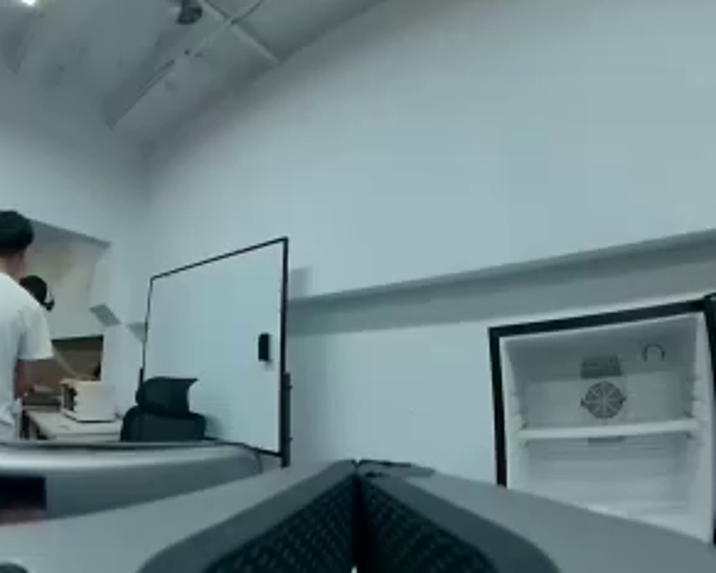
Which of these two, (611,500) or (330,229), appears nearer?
(611,500)

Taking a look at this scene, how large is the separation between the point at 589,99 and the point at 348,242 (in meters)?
1.064

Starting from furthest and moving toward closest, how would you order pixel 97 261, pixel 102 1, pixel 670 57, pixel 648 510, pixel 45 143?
1. pixel 97 261
2. pixel 45 143
3. pixel 102 1
4. pixel 670 57
5. pixel 648 510

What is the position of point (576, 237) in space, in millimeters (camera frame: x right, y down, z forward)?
(686, -152, 1064)

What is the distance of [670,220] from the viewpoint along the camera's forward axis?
0.911 meters

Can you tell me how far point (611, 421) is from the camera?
2.315 ft

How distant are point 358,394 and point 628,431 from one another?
1114 mm

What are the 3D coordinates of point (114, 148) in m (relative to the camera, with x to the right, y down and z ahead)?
(-2.092, -1.178, 2.746)

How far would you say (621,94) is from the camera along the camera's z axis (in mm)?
1028

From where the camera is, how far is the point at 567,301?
115.3cm

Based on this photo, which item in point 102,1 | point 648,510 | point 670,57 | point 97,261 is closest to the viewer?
point 648,510

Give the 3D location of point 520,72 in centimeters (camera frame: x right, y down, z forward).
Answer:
(62.5, -82.0, 124.5)

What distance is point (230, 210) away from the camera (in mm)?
2069

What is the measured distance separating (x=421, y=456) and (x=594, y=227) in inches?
39.57

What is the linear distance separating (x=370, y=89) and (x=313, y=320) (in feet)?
3.756

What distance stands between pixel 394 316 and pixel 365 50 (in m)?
1.363

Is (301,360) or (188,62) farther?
(188,62)

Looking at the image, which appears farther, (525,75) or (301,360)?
(301,360)

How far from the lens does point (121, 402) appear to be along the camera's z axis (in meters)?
2.401

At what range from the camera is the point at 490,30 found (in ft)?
4.407

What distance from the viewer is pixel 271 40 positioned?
1.998 meters

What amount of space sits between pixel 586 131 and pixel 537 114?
0.190 metres

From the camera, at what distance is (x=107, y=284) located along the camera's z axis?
8.624 ft
